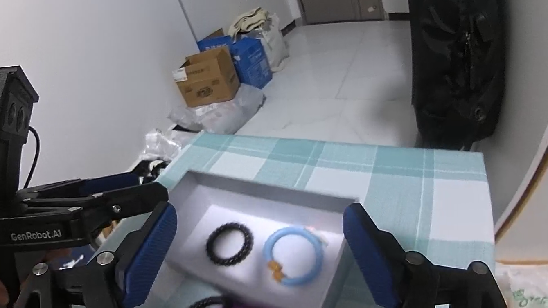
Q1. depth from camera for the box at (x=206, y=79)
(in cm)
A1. about 114.2cm

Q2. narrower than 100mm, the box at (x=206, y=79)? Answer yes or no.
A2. no

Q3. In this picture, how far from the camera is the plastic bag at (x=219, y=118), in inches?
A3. about 44.0in

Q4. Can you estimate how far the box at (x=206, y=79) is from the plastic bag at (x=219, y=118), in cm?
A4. about 20.1cm

